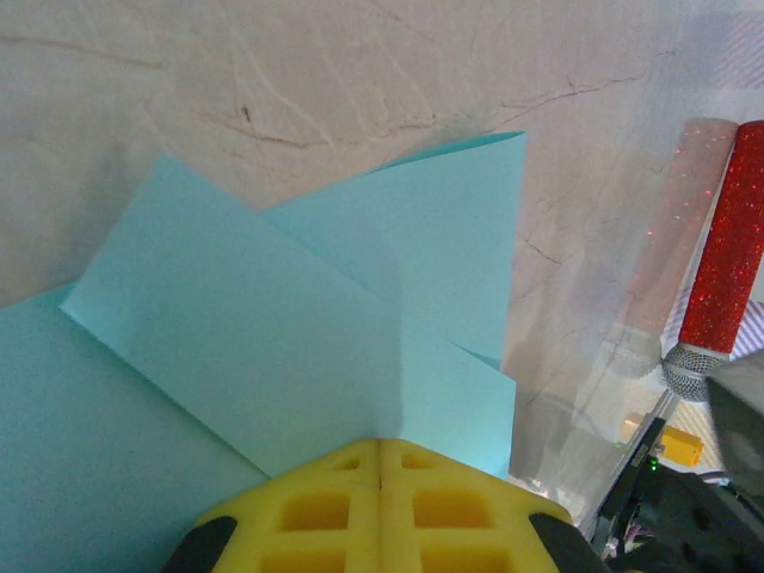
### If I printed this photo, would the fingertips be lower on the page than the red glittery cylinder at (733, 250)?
Yes.

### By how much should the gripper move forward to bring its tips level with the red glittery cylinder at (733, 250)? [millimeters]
That'd be 283 millimeters.

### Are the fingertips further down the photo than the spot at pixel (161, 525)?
No.

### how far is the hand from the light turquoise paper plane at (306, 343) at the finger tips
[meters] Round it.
Something like 0.04 meters.

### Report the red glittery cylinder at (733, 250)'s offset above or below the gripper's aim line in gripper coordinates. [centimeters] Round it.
Shift 6 centimeters down.

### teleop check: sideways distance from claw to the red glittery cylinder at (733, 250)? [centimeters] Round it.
Close to 29 centimeters right.

